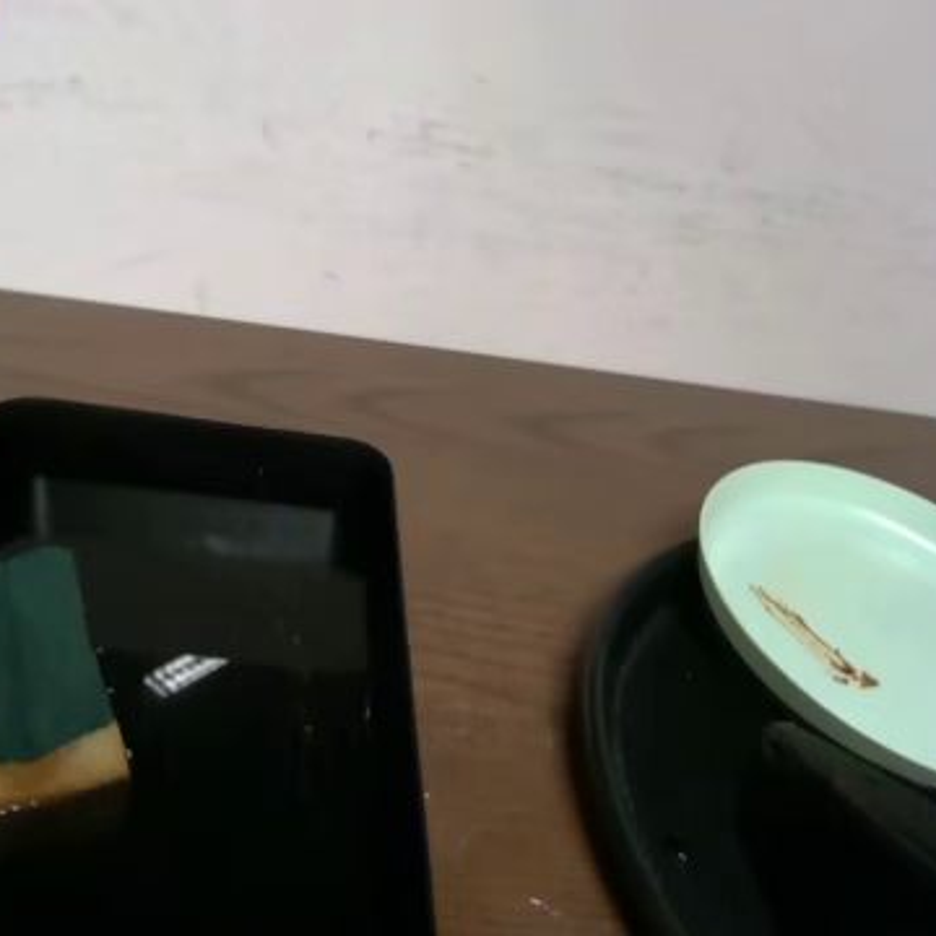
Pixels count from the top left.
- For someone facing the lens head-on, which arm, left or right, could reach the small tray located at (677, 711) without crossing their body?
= left
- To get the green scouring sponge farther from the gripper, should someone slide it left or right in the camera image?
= left
